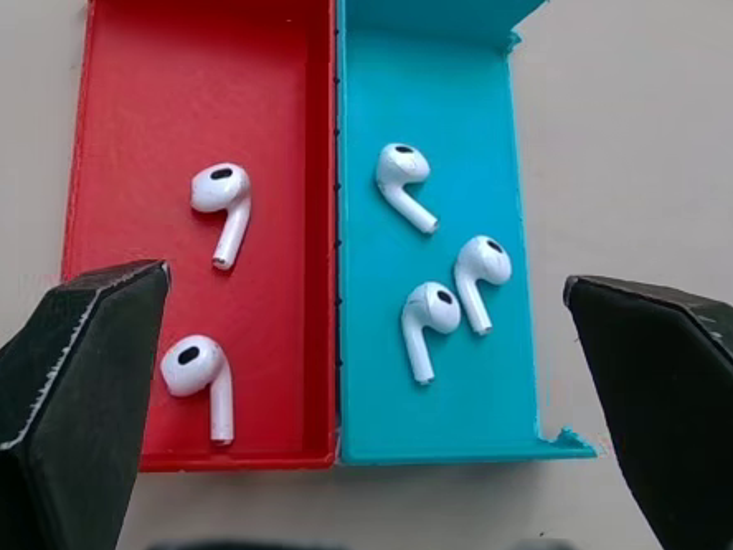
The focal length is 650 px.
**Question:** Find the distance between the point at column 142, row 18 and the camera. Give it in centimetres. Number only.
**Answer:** 20.2

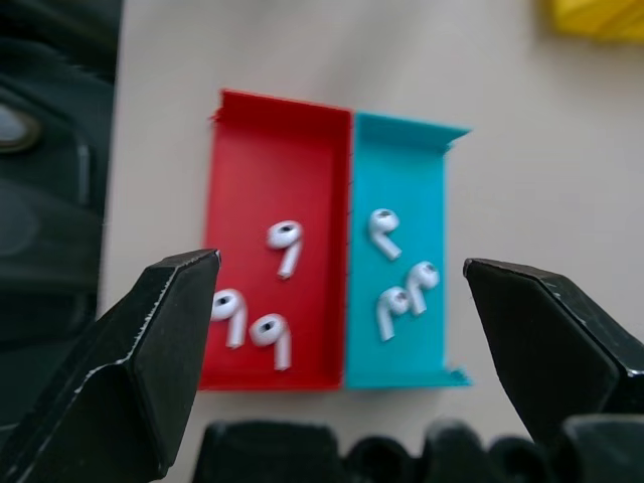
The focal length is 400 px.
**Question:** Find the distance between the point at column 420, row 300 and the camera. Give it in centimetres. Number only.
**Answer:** 23.6

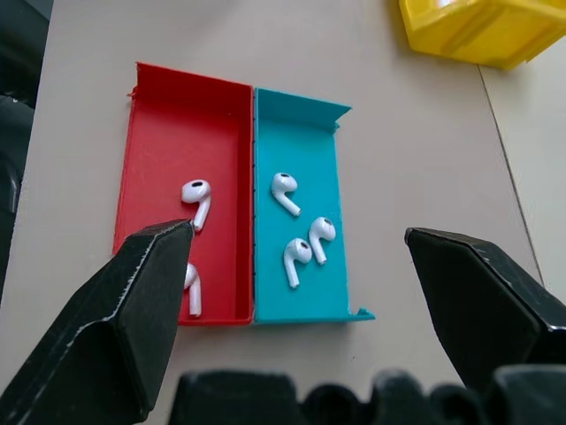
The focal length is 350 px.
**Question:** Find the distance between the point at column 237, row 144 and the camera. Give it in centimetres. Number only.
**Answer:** 24.1

